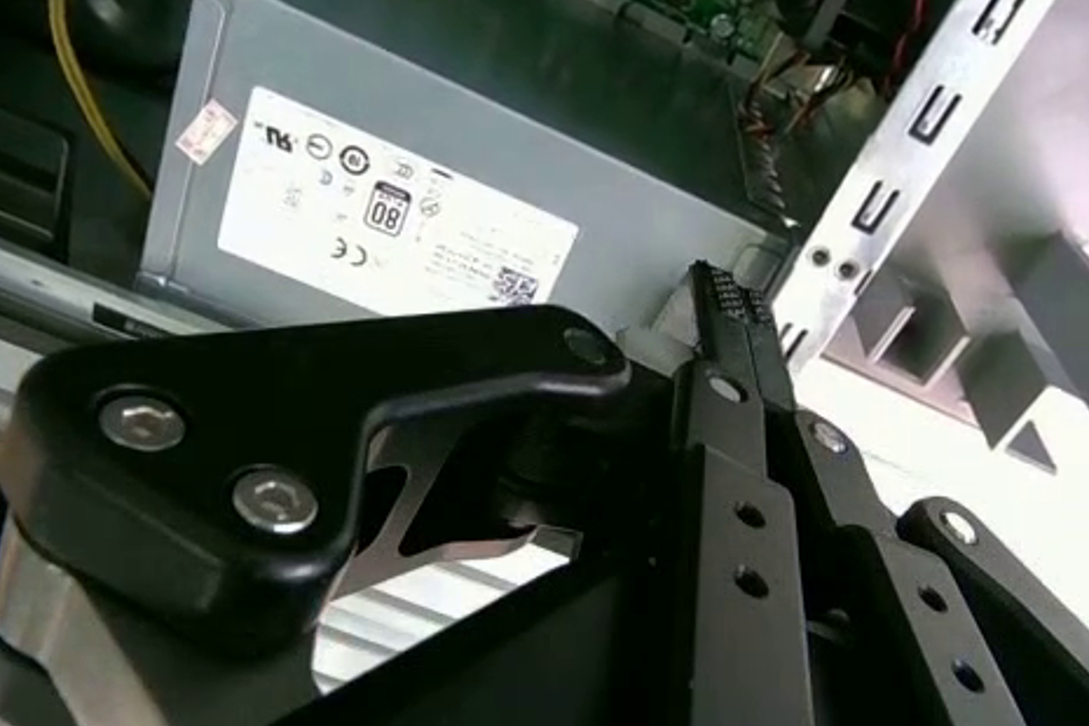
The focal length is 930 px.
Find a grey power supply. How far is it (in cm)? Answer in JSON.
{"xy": [418, 132], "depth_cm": 20.7}
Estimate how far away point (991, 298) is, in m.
0.390
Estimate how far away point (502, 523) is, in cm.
11.1
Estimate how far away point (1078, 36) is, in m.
0.334
